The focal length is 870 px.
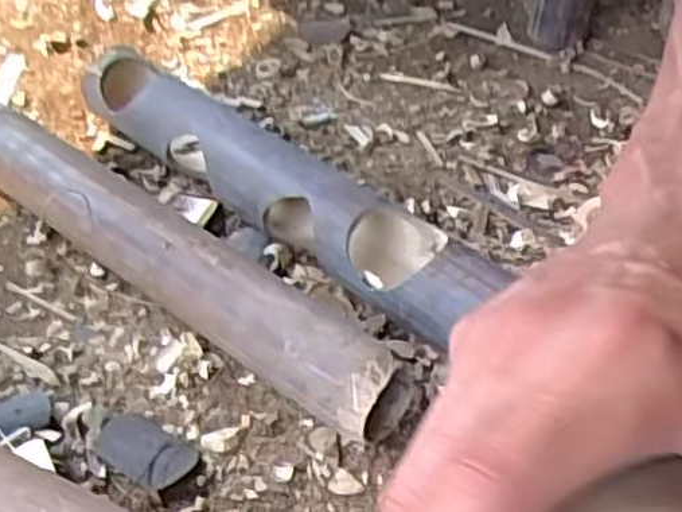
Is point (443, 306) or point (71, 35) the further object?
point (71, 35)

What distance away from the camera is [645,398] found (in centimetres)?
18.2

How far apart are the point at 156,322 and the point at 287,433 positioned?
5.25 inches

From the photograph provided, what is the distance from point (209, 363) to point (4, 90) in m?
0.413

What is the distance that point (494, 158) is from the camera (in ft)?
2.678

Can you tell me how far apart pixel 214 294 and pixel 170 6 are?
53.7cm

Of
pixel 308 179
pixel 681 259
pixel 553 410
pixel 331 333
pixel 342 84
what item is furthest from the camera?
pixel 342 84

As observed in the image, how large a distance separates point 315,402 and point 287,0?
63.0cm

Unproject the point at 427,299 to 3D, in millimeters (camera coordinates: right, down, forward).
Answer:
(56, 28, 567)

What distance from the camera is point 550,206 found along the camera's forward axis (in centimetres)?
76.2

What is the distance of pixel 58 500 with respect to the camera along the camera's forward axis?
1.432 ft

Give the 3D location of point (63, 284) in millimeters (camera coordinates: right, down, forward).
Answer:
(-208, 22, 651)

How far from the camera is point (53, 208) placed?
0.658 meters

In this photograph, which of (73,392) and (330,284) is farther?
(330,284)

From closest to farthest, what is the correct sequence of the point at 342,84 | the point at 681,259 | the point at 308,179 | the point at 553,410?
the point at 553,410 < the point at 681,259 < the point at 308,179 < the point at 342,84

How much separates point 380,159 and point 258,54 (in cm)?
23.1

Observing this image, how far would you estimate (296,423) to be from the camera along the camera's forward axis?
1.864ft

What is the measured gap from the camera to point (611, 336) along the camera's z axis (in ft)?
0.619

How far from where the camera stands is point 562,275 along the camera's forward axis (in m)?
0.221

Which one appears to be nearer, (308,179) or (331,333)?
(331,333)

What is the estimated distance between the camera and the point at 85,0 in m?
0.989

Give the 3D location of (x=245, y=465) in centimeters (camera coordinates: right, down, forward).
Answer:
(-6.0, 13.0, 54.2)

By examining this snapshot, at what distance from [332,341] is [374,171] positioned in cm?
28.6
